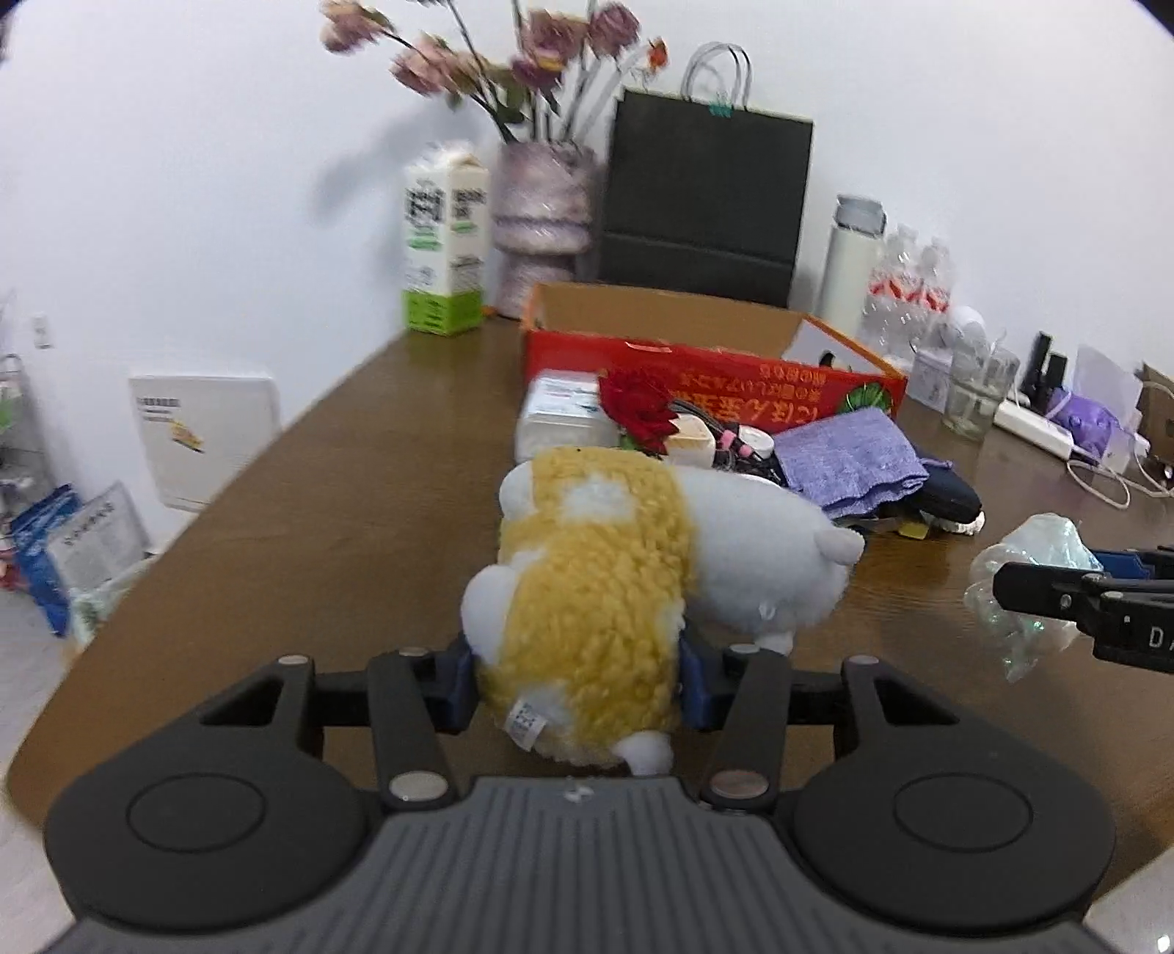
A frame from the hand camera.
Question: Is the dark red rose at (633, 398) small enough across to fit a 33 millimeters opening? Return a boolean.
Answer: false

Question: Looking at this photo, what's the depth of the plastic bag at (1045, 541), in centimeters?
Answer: 16.9 centimeters

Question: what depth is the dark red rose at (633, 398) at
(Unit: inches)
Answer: 12.5 inches

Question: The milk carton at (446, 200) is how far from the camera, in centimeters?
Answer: 52.5 centimeters

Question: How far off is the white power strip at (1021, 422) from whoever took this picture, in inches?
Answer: 21.5 inches

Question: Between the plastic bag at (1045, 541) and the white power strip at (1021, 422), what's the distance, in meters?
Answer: 0.549 meters

